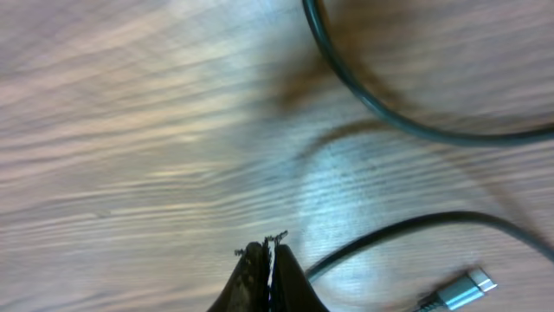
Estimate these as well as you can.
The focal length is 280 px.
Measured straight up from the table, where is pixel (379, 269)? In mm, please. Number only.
0
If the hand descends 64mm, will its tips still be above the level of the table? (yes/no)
no
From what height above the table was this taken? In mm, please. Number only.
110
